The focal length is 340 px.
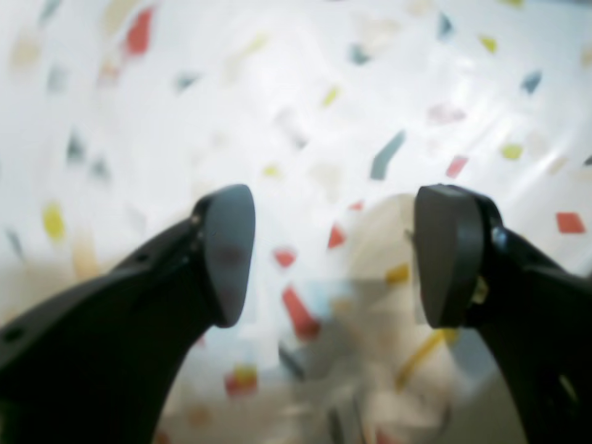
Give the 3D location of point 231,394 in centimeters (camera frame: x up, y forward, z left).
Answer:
(-6.5, 13.0, 2.4)

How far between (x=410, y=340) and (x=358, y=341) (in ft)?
0.063

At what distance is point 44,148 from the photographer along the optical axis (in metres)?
0.125

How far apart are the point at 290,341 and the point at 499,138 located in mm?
108

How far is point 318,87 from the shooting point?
11.9 cm

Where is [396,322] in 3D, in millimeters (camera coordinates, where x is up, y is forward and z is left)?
(-37, 120, -37)

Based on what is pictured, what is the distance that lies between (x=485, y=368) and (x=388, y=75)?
0.358 ft

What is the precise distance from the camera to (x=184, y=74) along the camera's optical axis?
0.394 ft

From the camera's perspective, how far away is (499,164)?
0.378 feet

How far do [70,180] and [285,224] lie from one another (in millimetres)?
75

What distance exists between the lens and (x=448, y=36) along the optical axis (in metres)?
0.114

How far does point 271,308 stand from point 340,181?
0.053m

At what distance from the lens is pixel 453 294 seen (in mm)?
77

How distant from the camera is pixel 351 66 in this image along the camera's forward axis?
118mm

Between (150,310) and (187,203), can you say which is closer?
(150,310)

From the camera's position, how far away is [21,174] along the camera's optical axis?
0.414 ft

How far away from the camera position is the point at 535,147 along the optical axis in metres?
0.114

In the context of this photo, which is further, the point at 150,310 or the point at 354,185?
the point at 354,185

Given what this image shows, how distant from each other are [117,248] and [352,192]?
3.37 inches

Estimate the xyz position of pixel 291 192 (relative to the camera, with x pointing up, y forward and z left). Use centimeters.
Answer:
(1.1, 12.2, 0.1)
